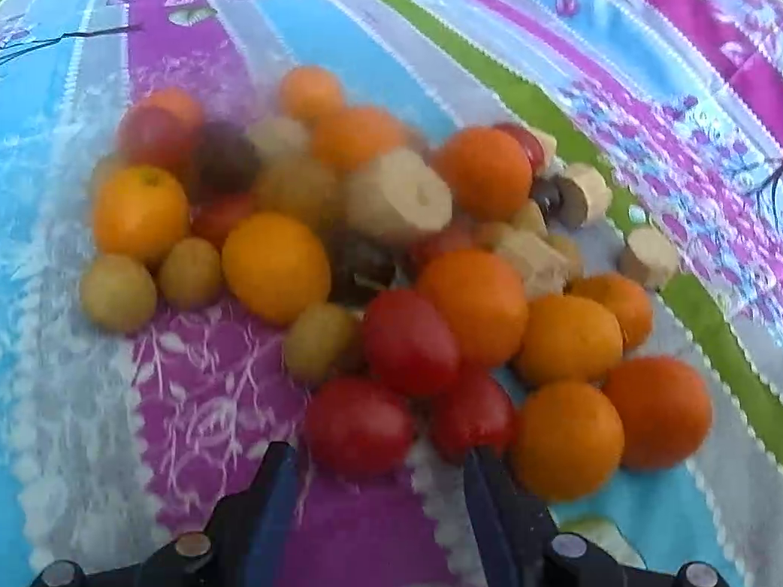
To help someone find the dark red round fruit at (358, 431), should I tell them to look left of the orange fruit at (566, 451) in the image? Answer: Yes.
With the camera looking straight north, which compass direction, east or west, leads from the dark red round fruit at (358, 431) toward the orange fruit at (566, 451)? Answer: East.
